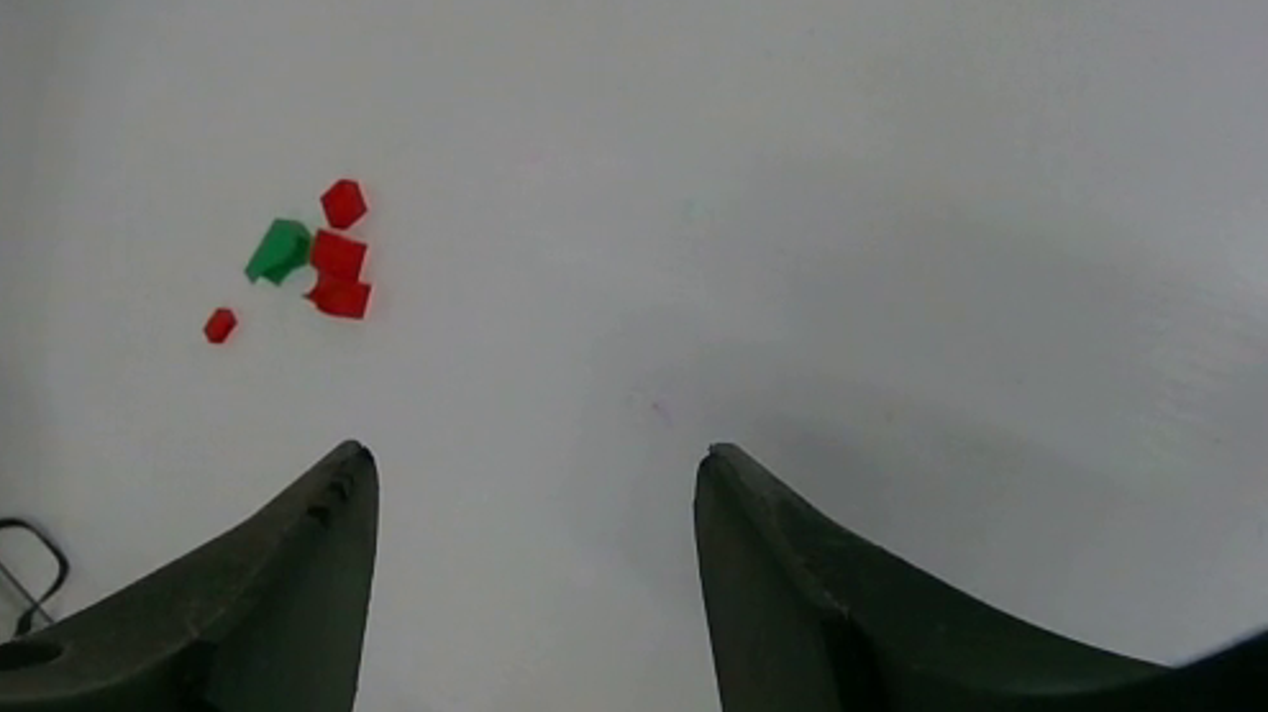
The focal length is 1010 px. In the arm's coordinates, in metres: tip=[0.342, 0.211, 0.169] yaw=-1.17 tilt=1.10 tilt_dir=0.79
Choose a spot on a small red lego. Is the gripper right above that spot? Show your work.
Small red lego: pixel (344, 201)
Spot straight below the gripper: (910, 452)
Gap right in the picture ≈ -0.233 m
Gap up in the picture ≈ 0.107 m
Picture right, in the arm's axes = (cos(yaw), sin(yaw)) = (cos(-1.17), sin(-1.17)) = (0.390, -0.921)
Picture up, in the arm's axes = (-sin(yaw), cos(yaw)) = (0.921, 0.390)
Move = gap right × picture right + gap up × picture up = -0.233 × (0.390, -0.921) + 0.107 × (0.921, 0.390) = (0.008, 0.256) m
Target = tip + move = (0.342, 0.211) + (0.008, 0.256) = (0.350, 0.467) m
Distance to move = √(0.008² + 0.256²) = 0.256 m
Lined up (within 0.02 m)? 0.256 ≥ 0.02, so no
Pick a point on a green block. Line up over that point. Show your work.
Green block: pixel (288, 239)
Spot straight below the gripper: (910, 452)
Gap right in the picture ≈ -0.259 m
Gap up in the picture ≈ 0.093 m
Picture right, in the arm's axes = (cos(yaw), sin(yaw)) = (cos(-1.17), sin(-1.17)) = (0.390, -0.921)
Picture up, in the arm's axes = (-sin(yaw), cos(yaw)) = (0.921, 0.390)
Move = gap right × picture right + gap up × picture up = -0.259 × (0.390, -0.921) + 0.093 × (0.921, 0.390) = (-0.015, 0.275) m
Target = tip + move = (0.342, 0.211) + (-0.015, 0.275) = (0.327, 0.486) m
Distance to move = √((-0.015)² + 0.275²) = 0.275 m
Lined up before moving (within 0.02 m)? 0.275 ≥ 0.02, so no
